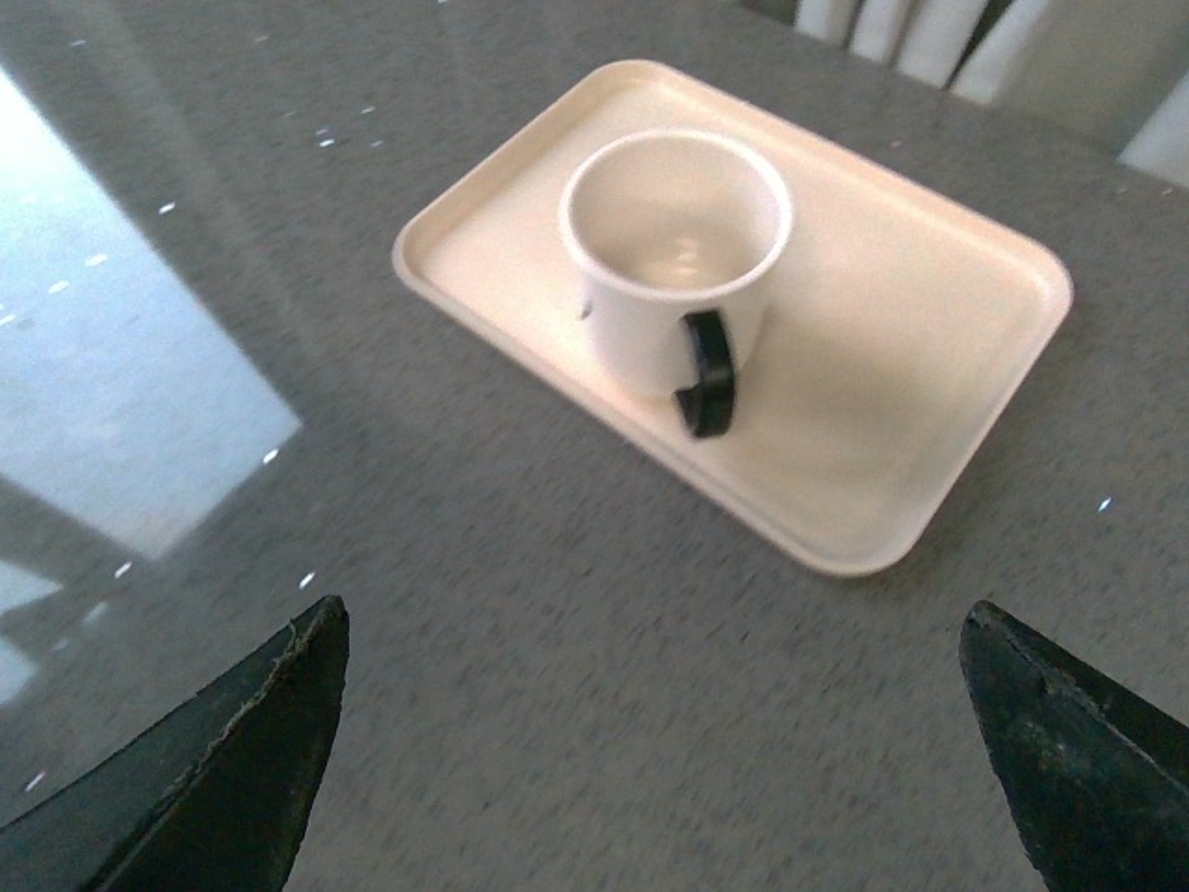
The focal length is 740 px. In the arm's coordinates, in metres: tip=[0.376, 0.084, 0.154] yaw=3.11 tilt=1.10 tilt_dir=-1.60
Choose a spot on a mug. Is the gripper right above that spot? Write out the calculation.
Mug: pixel (675, 214)
Going straight down, the gripper lands at: (611, 817)
Offset right in the picture: about 0.029 m
Offset up in the picture: about 0.255 m
Picture right, in the arm's axes = (cos(yaw), sin(yaw)) = (cos(3.11), sin(3.11)) = (-1.000, 0.032)
Picture up, in the arm's axes = (-sin(yaw), cos(yaw)) = (-0.032, -1.000)
Move = offset right * picture right + offset up * picture up = 0.029 * (-1.000, 0.032) + 0.255 * (-0.032, -1.000) = (-0.037, -0.254) m
New position = tip + move = (0.376, 0.084) + (-0.037, -0.254) = (0.339, -0.170) m
Length of the move = sqrt((-0.037)^2 + (-0.254)^2) = 0.257 m
Lined up (within 0.02 m)? 0.257 >= 0.02, so no
